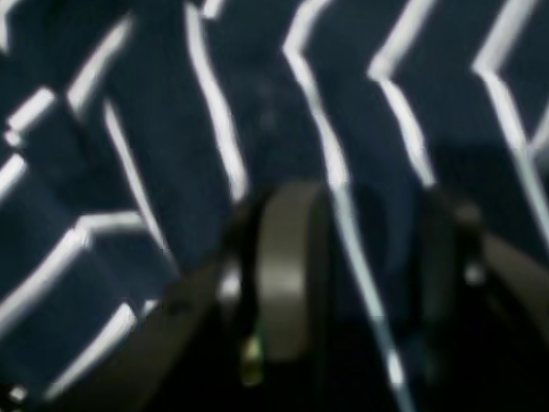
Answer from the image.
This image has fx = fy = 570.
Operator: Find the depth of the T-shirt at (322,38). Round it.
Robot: The camera is 7 inches from the T-shirt at (322,38).
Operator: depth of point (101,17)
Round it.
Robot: Depth: 7 inches.
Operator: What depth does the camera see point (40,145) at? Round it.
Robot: About 7 inches.
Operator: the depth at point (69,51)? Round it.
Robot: Estimated at 7 inches.
